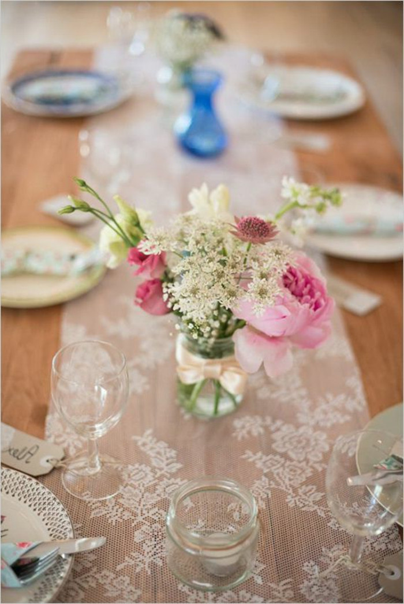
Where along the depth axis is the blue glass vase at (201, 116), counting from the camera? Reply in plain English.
Measured from the camera, the blue glass vase at (201, 116) is 6.0 ft away.

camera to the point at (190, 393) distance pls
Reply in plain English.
From where the picture was taken, the point at (190, 393) is about 4.3 ft away.

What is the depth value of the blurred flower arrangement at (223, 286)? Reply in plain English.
From where the picture was taken, the blurred flower arrangement at (223, 286) is about 3.8 ft away.

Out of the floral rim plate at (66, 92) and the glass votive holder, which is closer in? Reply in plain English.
Of the floral rim plate at (66, 92) and the glass votive holder, the one in front from the camera's view is the glass votive holder.

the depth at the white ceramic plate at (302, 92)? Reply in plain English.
The white ceramic plate at (302, 92) appears at a camera distance of 6.7 ft.

